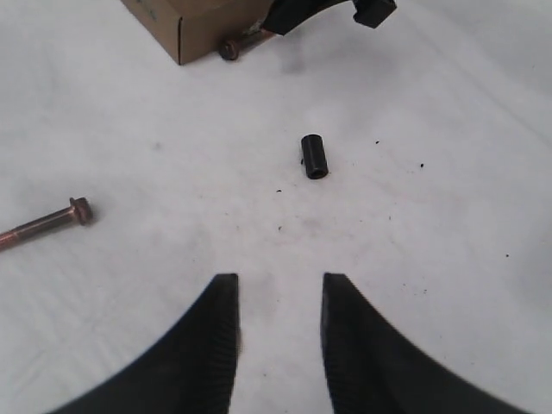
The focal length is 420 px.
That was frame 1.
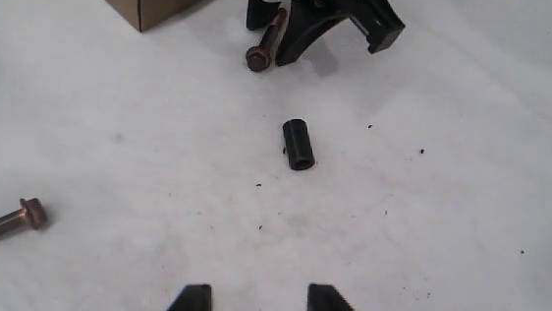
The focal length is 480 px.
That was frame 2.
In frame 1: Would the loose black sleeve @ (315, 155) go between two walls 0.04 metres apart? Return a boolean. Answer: True
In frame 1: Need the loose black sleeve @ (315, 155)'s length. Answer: Roughly 0.04 metres
